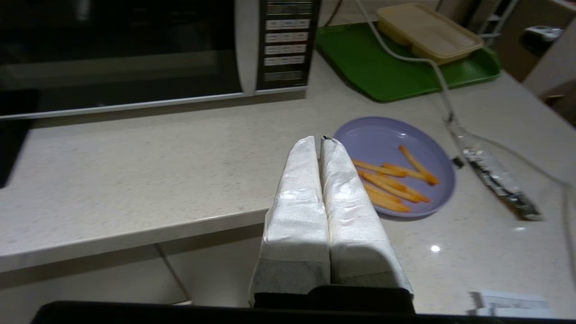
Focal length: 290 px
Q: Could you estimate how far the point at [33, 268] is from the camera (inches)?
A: 14 inches
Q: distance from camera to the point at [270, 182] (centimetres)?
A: 41 centimetres
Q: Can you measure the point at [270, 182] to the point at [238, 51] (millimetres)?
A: 197 millimetres
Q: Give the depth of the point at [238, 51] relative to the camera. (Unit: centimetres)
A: 42 centimetres
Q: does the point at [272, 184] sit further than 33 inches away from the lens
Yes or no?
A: No
